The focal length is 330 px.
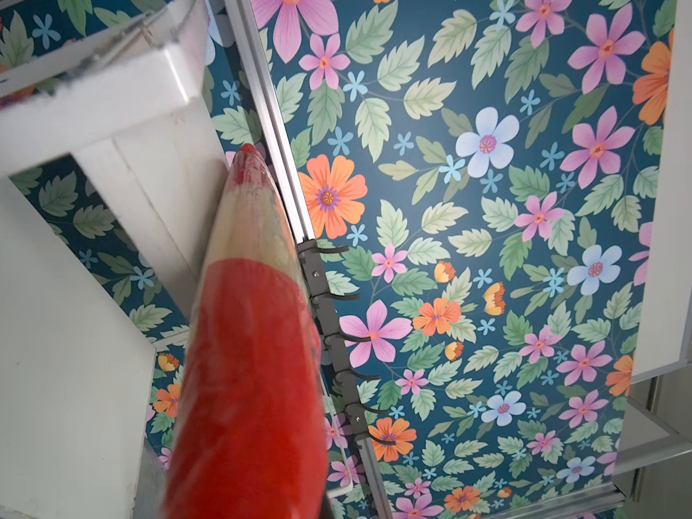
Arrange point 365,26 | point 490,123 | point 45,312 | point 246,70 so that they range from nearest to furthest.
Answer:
1. point 45,312
2. point 246,70
3. point 365,26
4. point 490,123

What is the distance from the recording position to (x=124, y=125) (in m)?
0.072

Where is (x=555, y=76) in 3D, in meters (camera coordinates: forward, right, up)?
(0.522, 0.273, 0.229)

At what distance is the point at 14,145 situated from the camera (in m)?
0.066

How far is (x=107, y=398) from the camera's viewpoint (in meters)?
0.267

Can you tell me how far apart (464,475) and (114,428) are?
2.552ft

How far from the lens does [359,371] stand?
638 mm

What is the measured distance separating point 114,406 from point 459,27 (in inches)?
22.72

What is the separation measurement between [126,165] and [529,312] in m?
0.702

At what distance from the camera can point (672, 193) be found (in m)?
0.708

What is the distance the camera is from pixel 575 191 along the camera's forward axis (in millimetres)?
593

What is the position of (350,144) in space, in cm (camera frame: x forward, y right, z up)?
(49.1, 0.1, 15.4)

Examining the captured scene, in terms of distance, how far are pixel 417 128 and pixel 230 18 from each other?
0.919 ft

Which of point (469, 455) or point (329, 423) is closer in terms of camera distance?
point (329, 423)

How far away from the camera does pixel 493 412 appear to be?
29.04 inches

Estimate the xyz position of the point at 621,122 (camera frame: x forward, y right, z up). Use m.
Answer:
(0.566, 0.379, 0.180)

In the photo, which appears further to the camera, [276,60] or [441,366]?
[441,366]

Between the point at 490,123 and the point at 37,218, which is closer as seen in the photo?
the point at 37,218

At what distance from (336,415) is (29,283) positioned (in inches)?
22.71

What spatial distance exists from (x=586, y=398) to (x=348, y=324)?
533 mm

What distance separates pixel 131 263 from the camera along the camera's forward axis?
0.469 meters

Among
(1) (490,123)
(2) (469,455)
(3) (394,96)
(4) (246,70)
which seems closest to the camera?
(4) (246,70)

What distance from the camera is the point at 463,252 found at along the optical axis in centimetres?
59.3
